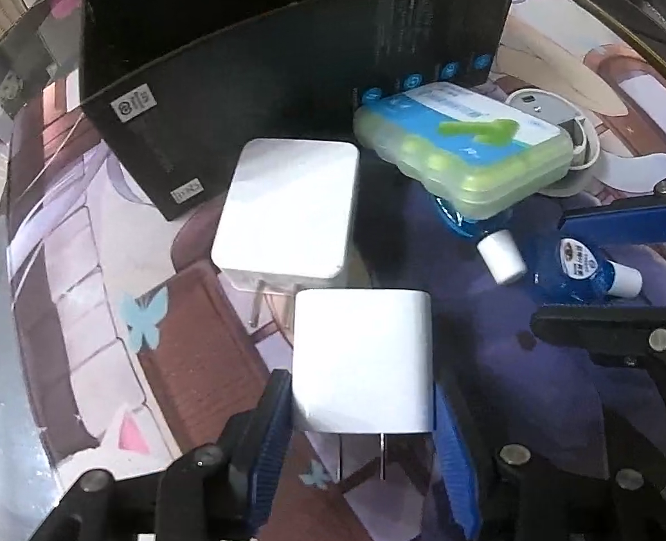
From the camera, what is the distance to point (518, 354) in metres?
0.13

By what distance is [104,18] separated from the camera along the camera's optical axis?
0.490 feet

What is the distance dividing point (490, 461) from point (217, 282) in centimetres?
11.5

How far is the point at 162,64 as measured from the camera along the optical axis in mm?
99

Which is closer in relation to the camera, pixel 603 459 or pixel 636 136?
pixel 603 459

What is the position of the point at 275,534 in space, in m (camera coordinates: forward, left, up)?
(0.113, 0.022, -0.090)

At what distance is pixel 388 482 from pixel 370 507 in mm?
11

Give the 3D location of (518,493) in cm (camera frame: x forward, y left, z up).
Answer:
(6.3, -3.6, -4.4)

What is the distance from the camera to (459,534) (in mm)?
109

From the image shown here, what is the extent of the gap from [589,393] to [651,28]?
33.6 centimetres

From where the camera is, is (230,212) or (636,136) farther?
(636,136)

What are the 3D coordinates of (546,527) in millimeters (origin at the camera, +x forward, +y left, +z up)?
(51, -36, -45)

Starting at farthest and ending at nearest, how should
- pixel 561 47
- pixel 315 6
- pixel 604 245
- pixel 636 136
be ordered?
pixel 561 47, pixel 636 136, pixel 604 245, pixel 315 6

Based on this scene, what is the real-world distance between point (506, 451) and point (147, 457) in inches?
4.84

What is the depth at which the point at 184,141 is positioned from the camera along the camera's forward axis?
0.13 meters

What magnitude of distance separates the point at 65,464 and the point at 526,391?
7.38 inches

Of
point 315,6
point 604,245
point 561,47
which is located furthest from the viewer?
point 561,47

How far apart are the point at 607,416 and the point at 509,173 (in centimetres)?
10.3

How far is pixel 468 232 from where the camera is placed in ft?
0.45

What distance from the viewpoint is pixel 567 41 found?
20.4 cm

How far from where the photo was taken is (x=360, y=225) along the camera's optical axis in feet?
0.51

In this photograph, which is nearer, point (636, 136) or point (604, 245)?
point (604, 245)

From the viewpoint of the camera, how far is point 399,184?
162 mm
